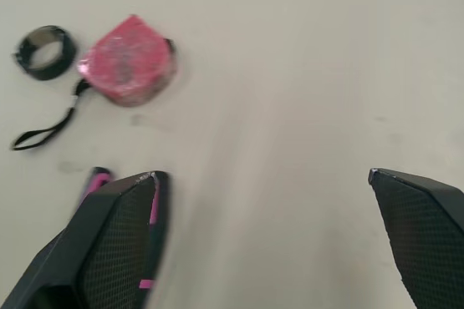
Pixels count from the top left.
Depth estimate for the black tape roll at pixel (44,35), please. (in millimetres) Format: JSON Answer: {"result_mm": 259}
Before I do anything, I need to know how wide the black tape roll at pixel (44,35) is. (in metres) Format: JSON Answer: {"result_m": 0.042}
